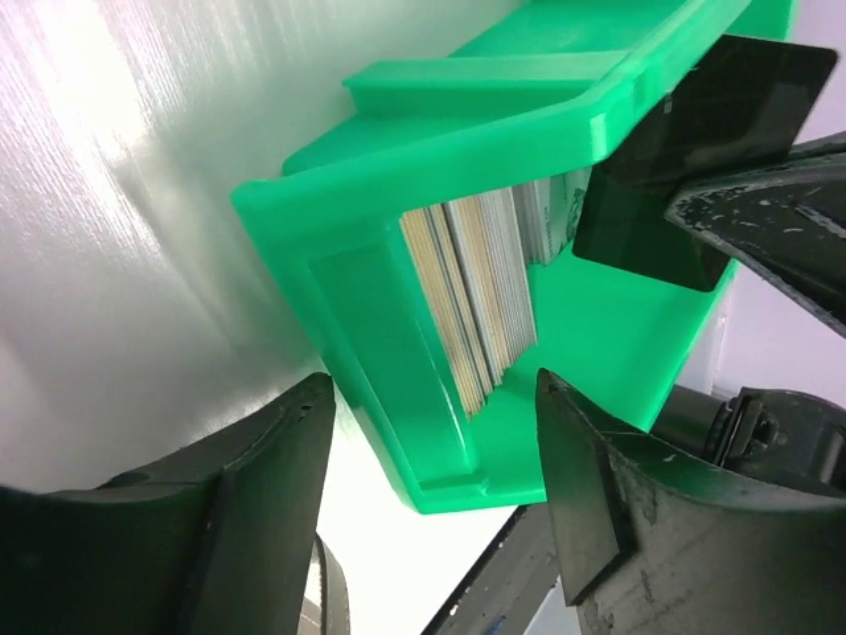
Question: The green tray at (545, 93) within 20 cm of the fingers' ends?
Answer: yes

